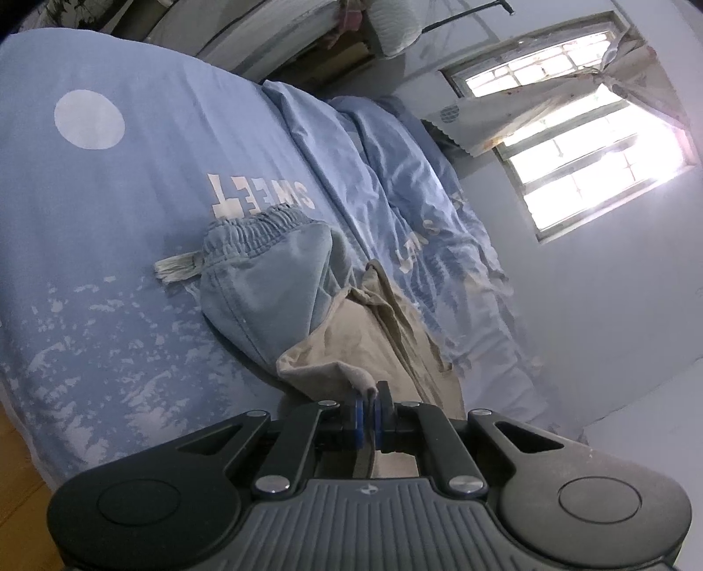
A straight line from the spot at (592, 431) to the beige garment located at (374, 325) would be 178.5 centimeters long.
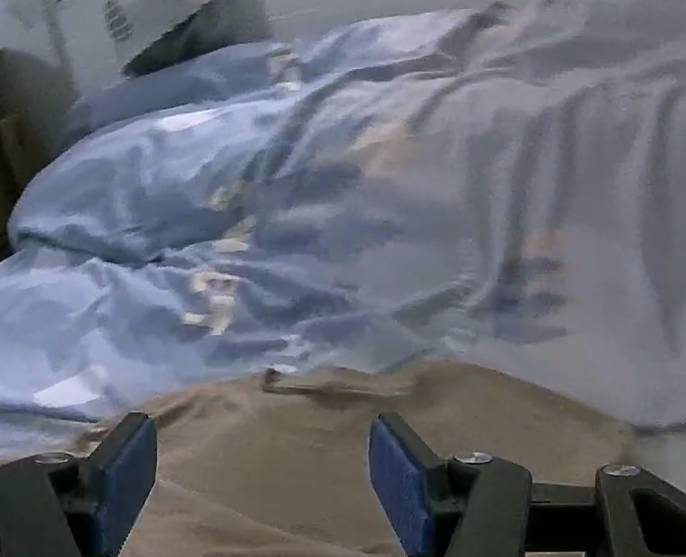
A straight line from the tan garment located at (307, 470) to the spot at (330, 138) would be 48.0 centimeters long.
